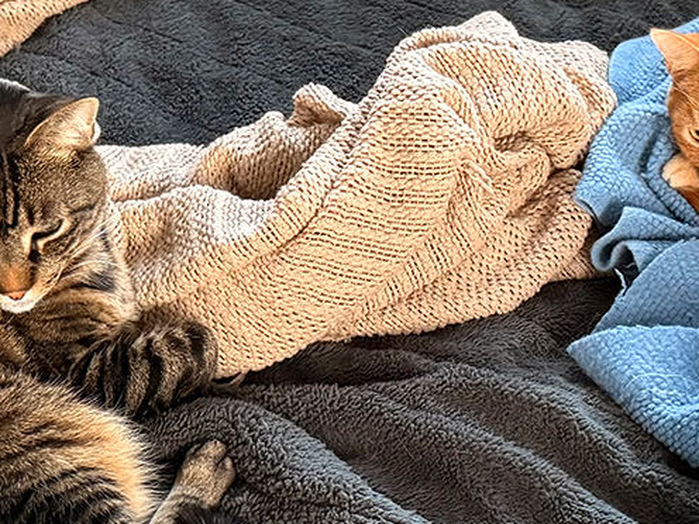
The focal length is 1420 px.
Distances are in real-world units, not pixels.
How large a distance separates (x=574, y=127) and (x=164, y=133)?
550mm

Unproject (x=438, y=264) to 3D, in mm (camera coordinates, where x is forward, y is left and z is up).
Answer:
(1634, -103, -3)

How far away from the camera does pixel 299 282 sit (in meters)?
1.56

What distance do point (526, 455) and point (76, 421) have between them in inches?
17.9

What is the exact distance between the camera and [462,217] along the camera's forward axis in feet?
5.39

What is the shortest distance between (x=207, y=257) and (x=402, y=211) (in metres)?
0.22

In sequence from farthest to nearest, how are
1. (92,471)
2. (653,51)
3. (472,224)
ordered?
(653,51), (472,224), (92,471)

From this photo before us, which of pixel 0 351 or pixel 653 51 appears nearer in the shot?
pixel 0 351

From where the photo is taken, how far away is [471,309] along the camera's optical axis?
1647mm

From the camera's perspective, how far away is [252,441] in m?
1.46

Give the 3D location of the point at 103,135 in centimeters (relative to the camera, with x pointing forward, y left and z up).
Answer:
(190, 33, 17)

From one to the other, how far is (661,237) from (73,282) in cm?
69

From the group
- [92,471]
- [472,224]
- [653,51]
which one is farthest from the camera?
[653,51]

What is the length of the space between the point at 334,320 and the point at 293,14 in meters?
0.70

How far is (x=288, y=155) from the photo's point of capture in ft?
5.57

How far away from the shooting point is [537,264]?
1682 mm

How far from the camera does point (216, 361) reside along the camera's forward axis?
1.56 m

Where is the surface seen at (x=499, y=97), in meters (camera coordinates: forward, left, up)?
(1.68, -0.18, 0.19)

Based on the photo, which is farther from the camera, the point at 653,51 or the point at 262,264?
the point at 653,51

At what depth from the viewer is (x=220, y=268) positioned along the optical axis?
155 centimetres

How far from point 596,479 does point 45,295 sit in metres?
0.61

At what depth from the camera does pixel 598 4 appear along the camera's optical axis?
2.14 meters

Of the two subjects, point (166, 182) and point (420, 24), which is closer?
point (166, 182)
